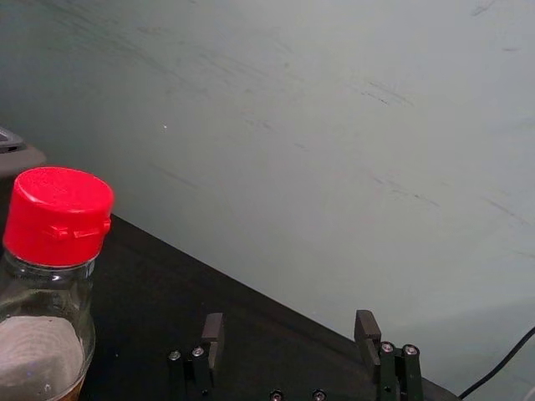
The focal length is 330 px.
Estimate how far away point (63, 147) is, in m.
0.718
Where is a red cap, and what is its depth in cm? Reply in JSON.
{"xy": [60, 206], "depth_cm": 10.9}
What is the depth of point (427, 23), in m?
0.510
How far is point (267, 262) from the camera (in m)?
0.707
